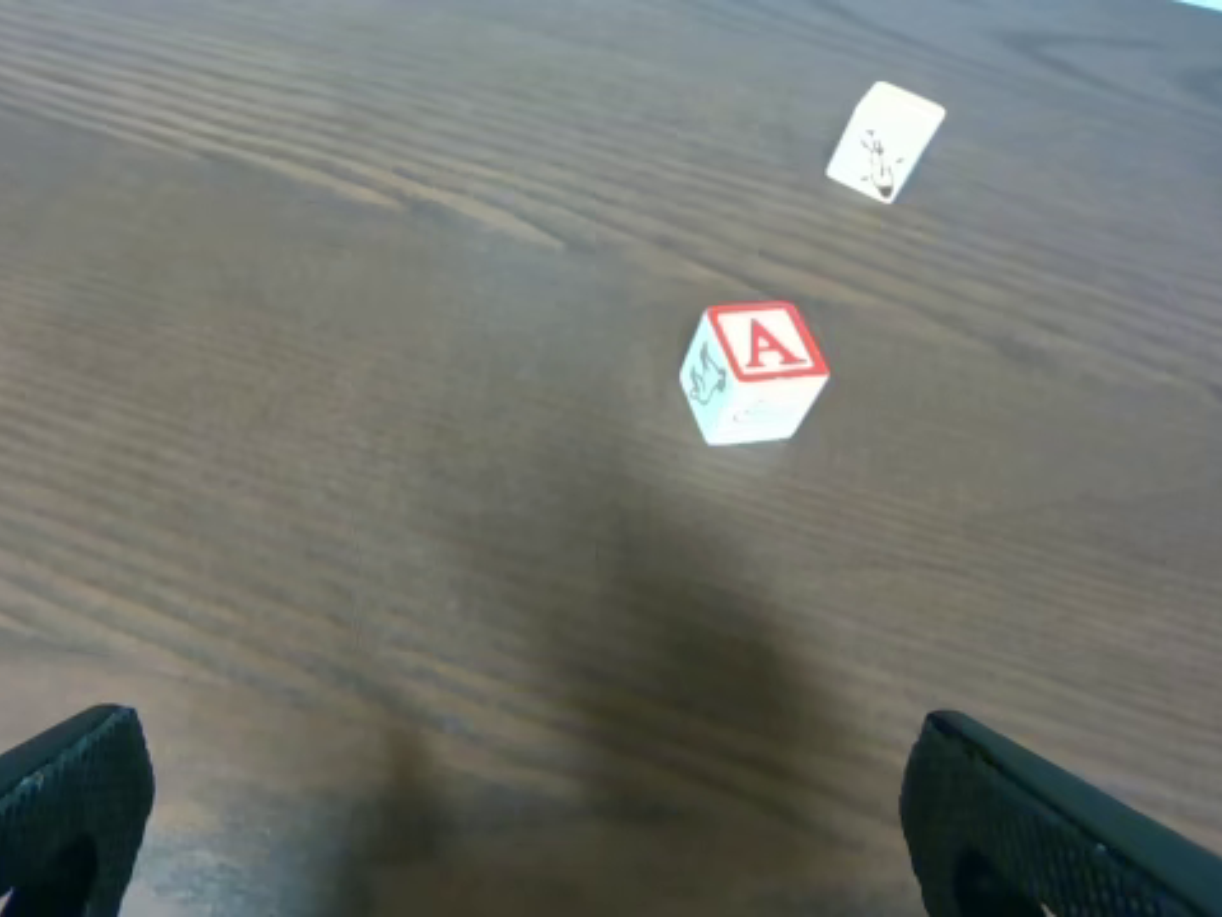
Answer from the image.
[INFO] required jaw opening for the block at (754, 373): 1.7 in.
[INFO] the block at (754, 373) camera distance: 9.1 in.
